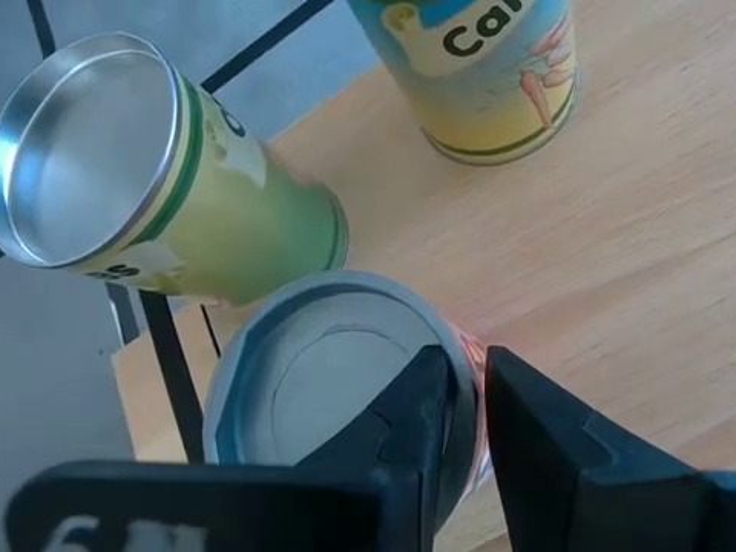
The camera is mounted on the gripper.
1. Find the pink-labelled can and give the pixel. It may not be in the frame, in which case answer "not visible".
(x=310, y=382)
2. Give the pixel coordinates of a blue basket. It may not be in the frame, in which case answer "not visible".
not visible
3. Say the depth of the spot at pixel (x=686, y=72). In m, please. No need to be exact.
0.17 metres
